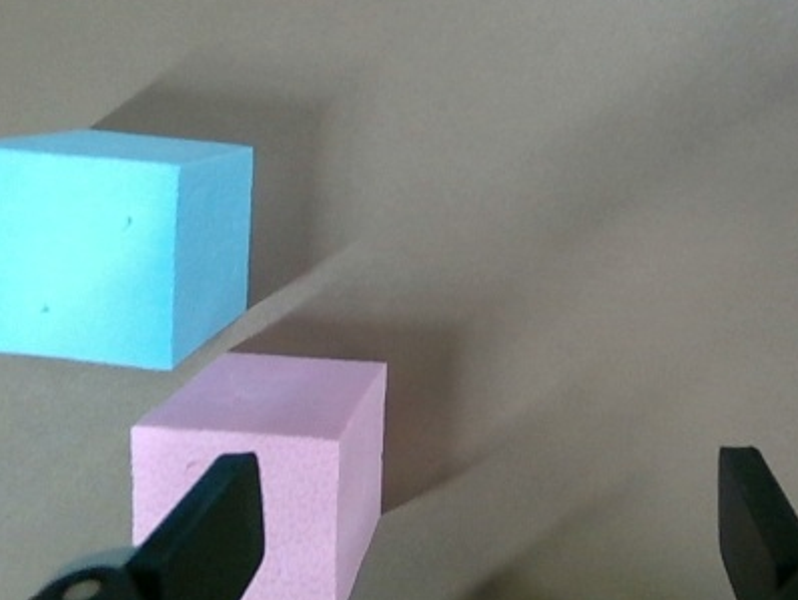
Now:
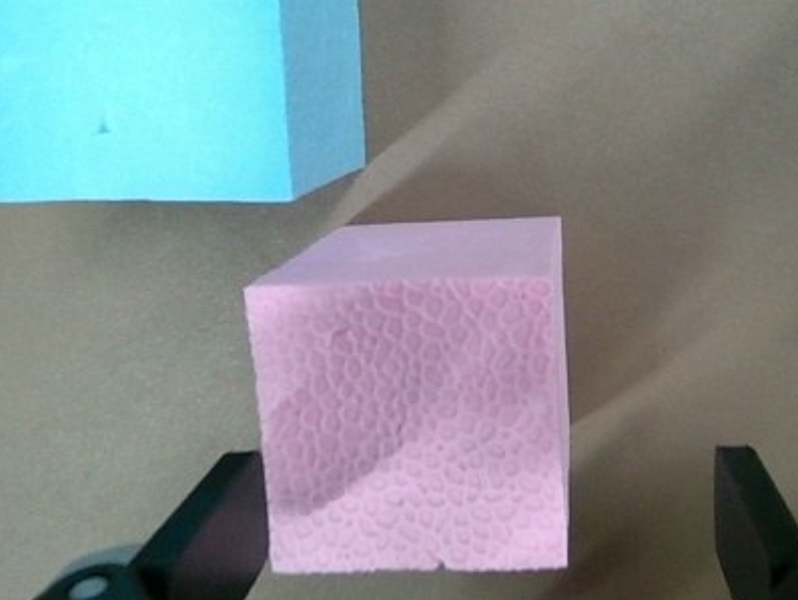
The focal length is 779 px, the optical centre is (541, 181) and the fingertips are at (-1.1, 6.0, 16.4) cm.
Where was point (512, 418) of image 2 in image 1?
[303, 530]
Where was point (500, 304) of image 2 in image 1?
[301, 455]
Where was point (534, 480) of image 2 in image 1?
[315, 573]
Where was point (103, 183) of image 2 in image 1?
[41, 344]
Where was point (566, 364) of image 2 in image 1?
[380, 470]
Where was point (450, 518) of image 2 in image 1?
[256, 593]
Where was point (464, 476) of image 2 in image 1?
[268, 566]
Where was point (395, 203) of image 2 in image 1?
[266, 340]
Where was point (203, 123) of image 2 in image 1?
[114, 312]
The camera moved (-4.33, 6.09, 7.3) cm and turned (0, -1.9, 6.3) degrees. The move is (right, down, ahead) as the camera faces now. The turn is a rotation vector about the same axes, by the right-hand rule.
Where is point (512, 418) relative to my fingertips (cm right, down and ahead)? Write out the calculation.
Same point in image 1: (303, 530)
Lens distortion: small
Corrected for the turn = (303, 530) rotated by (0, 1.9, -6.3) degrees = (370, 549)
Disparity in x = 370 - 512 = -142 px
Pixels from centre = 370 - 541 = -171 px
Depth = (focal length · move right - pixels from centre · move ahead) / disparity = (779 · (-4.33) - (-171) · 7.3) / (-142) = (-3373.07 - (-1248.3)) / (-142) = -2124.77 / (-142) = 15.0 cm
Right of the camera = (x - centre x) · depth / focal length = (512 - 541) · 15.0 / 779 = -0.6 cm
Down from the camera = (y - centre y) · depth / focal length = (418 - 181) · 15.0 / 779 = 4.6 cm
From the fingertips = (right, down, depth) - fingertips = (-0.6, 4.6, 15.0) - (-1.1, 6.0, 16.4) = (0.5, -1.4, -1.4) cm
Between the fingers? maybe
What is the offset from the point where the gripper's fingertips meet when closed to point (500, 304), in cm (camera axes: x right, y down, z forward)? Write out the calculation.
Same point in image 1: (301, 455)
Lens distortion: small
Corrected for the turn = (301, 455) rotated by (0, 1.9, -6.3) degrees = (360, 476)
Disparity in y = 476 - 304 = 172 px
Pixels from centre = 476 - 181 = 295 px
Depth = (focal length · move down - pixels from centre · move ahead) / disparity = (779 · 6.09 - 295 · 7.3) / 172 = (4744.11 - 2153.5) / 172 = 2590.61 / 172 = 15.1 cm
Right of the camera = (x - centre x) · depth / focal length = (500 - 541) · 15.1 / 779 = -0.8 cm
Down from the camera = (y - centre y) · depth / focal length = (304 - 181) · 15.1 / 779 = 2.4 cm
From the fingertips = (right, down, depth) - fingertips = (-0.8, 2.4, 15.1) - (-1.1, 6.0, 16.4) = (0.3, -3.6, -1.3) cm
Between the fingers? no
